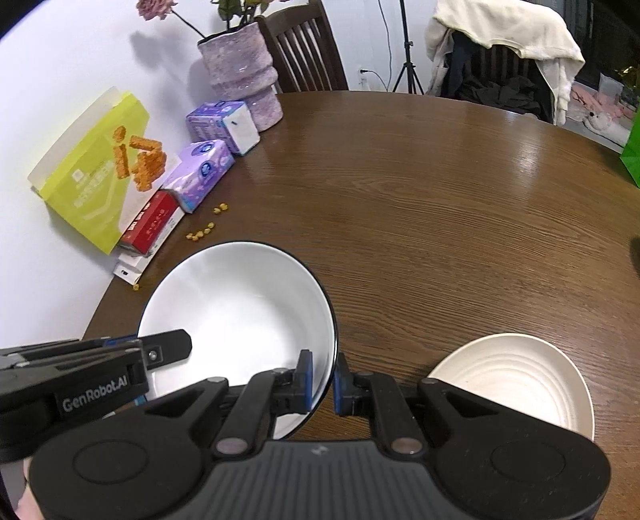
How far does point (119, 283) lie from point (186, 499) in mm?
532

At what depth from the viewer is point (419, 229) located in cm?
36.5

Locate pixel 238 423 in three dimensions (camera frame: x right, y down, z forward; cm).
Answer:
(-1.9, 3.2, 6.4)

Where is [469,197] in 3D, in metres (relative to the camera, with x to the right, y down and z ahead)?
(0.213, -0.132, 0.376)

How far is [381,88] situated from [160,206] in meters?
1.510

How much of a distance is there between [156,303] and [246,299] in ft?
0.179

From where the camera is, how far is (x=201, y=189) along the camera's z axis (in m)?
0.471

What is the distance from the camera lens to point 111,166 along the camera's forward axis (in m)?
0.344

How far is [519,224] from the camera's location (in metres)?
0.337

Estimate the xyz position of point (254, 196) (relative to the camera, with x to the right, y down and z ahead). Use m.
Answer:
(-0.109, -0.152, 0.464)

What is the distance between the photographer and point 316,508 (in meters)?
0.039

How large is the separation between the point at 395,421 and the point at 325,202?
391 millimetres

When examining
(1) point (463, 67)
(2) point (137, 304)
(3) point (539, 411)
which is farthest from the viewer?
(1) point (463, 67)

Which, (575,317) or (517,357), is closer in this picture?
(517,357)

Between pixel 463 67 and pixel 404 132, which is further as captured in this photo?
pixel 463 67

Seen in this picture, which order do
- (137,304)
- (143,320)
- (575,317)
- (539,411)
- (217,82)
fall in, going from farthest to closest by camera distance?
(217,82)
(137,304)
(575,317)
(539,411)
(143,320)

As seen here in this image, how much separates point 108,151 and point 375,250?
1.377 feet

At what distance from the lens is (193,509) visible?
35 mm

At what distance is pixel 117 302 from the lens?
425mm

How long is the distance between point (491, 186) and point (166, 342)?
0.454m

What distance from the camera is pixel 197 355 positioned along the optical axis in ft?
0.539

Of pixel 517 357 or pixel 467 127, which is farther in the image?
pixel 467 127

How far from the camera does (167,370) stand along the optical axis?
0.489ft
